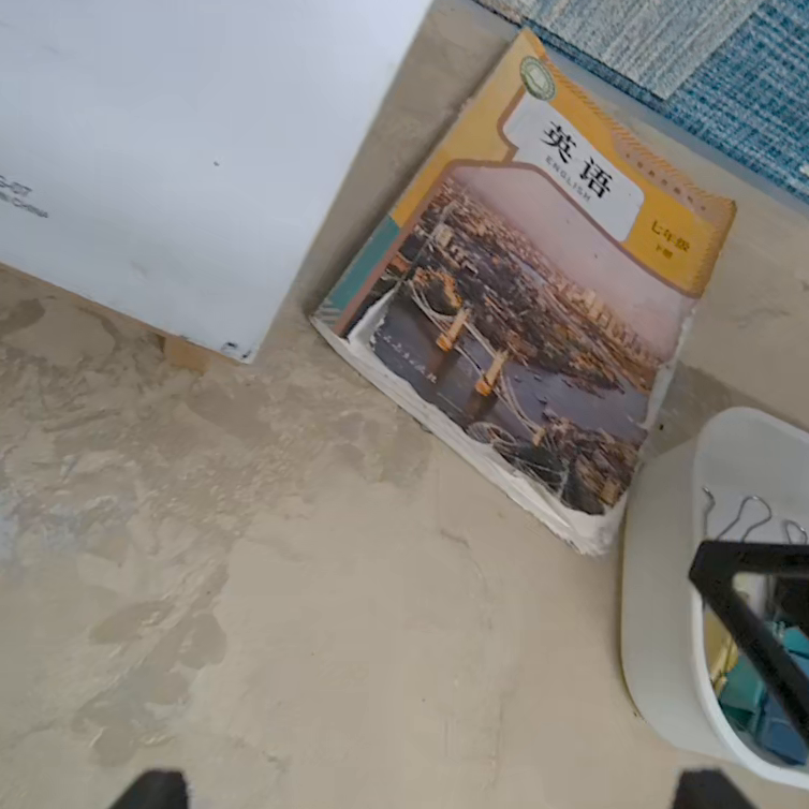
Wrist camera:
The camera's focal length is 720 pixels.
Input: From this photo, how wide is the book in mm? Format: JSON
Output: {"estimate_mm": 181}
